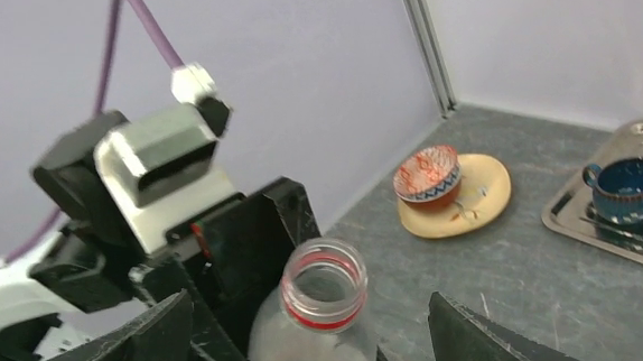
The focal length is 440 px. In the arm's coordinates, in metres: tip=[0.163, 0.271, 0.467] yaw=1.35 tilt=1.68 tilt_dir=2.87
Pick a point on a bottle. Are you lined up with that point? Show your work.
Bottle: at (314, 342)
Spot straight below the gripper: (320, 315)
Error right in the picture ≈ -0.020 m
Error up in the picture ≈ 0.016 m (measured in the arm's xy plane; from this camera angle, the point appears below the landing spot)
Picture right, in the arm's axes = (cos(yaw), sin(yaw)) = (cos(1.35), sin(1.35)) = (0.219, 0.976)
Picture up, in the arm's axes = (-sin(yaw), cos(yaw)) = (-0.976, 0.219)
Move = error right * picture right + error up * picture up = -0.020 * (0.219, 0.976) + 0.016 * (-0.976, 0.219) = (-0.020, -0.016) m
New position = tip + move = (0.163, 0.271) + (-0.020, -0.016) = (0.143, 0.255) m
Length of the move = sqrt((-0.020)^2 + (-0.016)^2) = 0.026 m
Lined up (within 0.02 m)? 0.026 >= 0.02, so no
